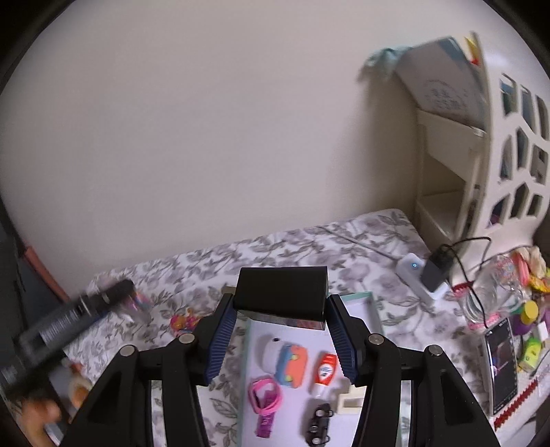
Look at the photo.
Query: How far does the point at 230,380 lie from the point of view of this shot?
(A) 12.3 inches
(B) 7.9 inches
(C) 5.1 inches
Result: A
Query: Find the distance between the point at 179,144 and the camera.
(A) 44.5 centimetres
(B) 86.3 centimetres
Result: A
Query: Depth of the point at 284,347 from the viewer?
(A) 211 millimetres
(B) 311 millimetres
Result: B
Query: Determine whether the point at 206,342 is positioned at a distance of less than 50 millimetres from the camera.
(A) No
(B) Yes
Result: A
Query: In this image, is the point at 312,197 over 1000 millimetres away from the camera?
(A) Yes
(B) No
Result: B
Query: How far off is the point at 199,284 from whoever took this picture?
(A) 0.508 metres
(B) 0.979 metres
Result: A
